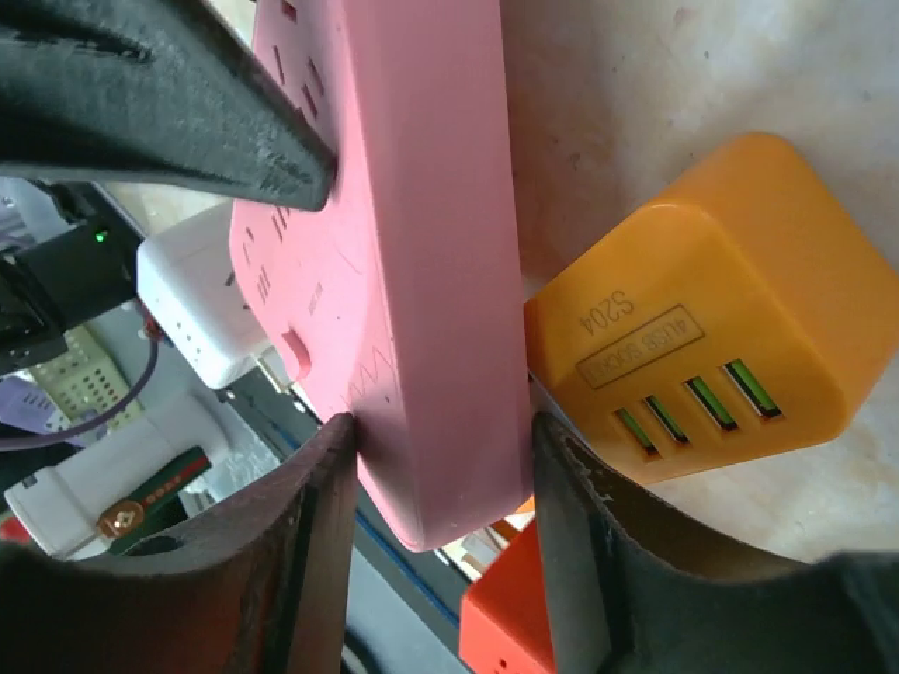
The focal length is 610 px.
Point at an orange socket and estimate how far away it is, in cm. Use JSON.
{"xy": [718, 329], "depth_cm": 9.9}
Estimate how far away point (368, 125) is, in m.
0.095
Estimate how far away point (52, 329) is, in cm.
40.4
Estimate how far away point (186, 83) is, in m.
0.089
